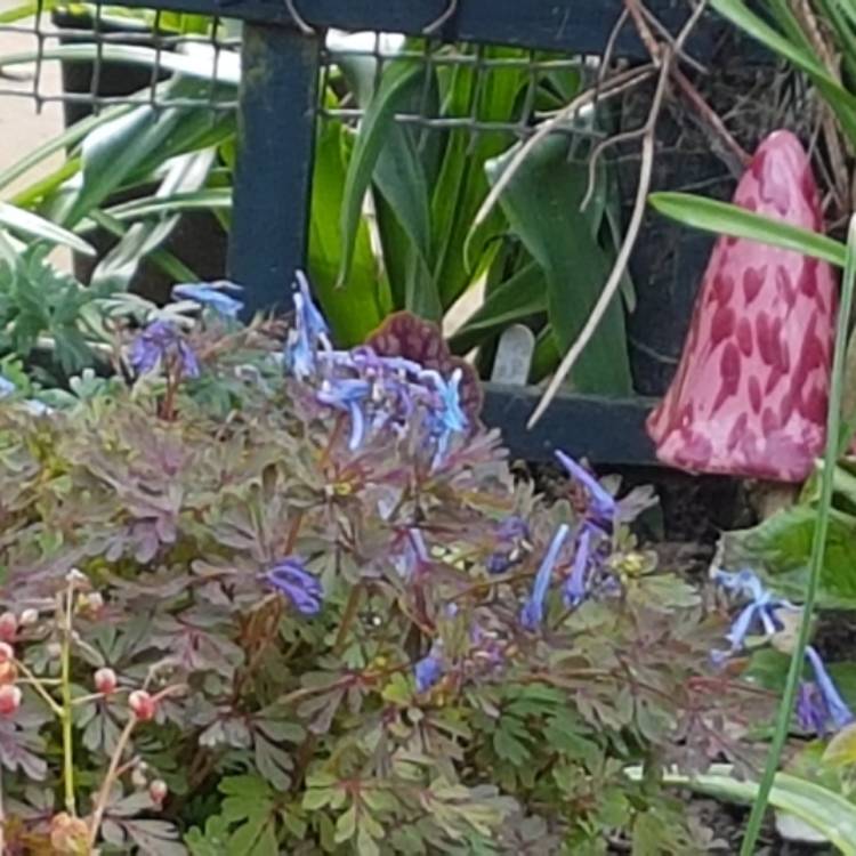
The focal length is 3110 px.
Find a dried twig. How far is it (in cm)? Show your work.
Pixel: (622, 255)
Edge pixels: (530, 426), (667, 63)
Size in pixels = sqrt((667 - 530)^2 + (426 - 63)^2) = 388 px
Actual size: about 11.9 cm
Depth = focal length * actual size / size in pixels = 3110 * 11.9 / 388 = 95.4 cm
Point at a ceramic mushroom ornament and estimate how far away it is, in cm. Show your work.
Pixel: (757, 340)
Edge pixels: (733, 474), (794, 138)
Size in pixels = sqrt((794 - 733)^2 + (474 - 138)^2) = 341 px
Actual size: about 10.7 cm
Depth = focal length * actual size / size in pixels = 3110 * 10.7 / 341 = 97.6 cm
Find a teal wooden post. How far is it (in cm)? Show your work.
Pixel: (274, 161)
Edge pixels: (263, 307), (283, 26)
Size in pixels = sqrt((283 - 263)^2 + (307 - 26)^2) = 282 px
Actual size: about 10.0 cm
Depth = focal length * actual size / size in pixels = 3110 * 10.0 / 282 = 110.3 cm
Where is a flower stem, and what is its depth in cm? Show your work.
Pixel: (69, 707)
Edge pixels: (69, 588), (73, 816)
Size in pixels = sqrt((73 - 69)^2 + (816 - 588)^2) = 228 px
Actual size: about 5.1 cm
Depth = focal length * actual size / size in pixels = 3110 * 5.1 / 228 = 69.6 cm
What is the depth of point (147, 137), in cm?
123.6
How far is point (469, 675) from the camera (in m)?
0.76
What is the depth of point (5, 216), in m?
1.16
